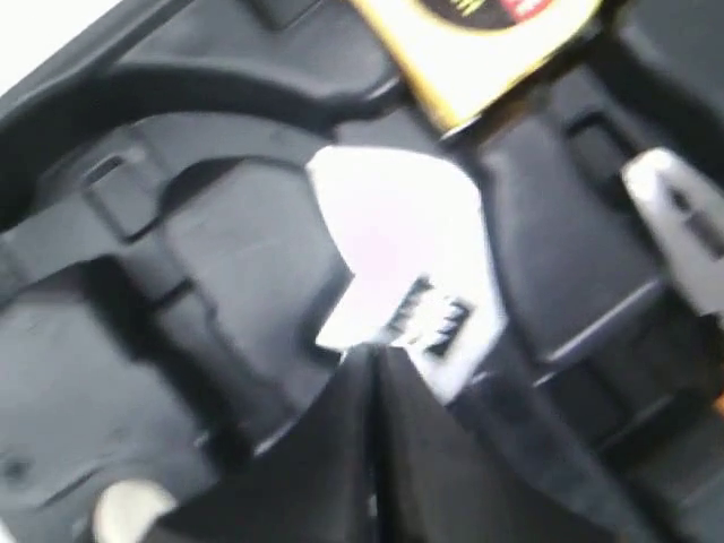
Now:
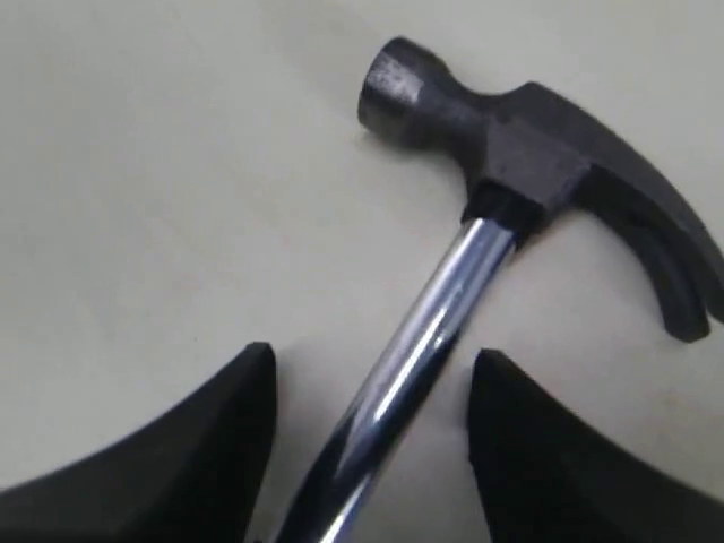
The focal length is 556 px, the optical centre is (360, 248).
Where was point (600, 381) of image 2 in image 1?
out of view
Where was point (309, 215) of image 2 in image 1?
out of view
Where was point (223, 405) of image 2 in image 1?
on the gripper
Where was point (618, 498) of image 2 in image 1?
on the gripper
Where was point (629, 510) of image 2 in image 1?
on the gripper
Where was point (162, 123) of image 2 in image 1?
out of view
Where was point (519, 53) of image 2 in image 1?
out of view
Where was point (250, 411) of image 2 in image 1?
on the gripper
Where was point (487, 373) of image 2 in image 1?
on the gripper
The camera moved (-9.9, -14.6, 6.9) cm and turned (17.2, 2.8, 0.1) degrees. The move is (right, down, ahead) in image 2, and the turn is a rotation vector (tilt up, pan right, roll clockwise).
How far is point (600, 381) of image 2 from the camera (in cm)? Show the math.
In image 1: out of view, so can't triangulate
Estimated depth ≈ 12.8 cm
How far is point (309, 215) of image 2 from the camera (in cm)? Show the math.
In image 1: out of view, so can't triangulate
Estimated depth ≈ 14.3 cm
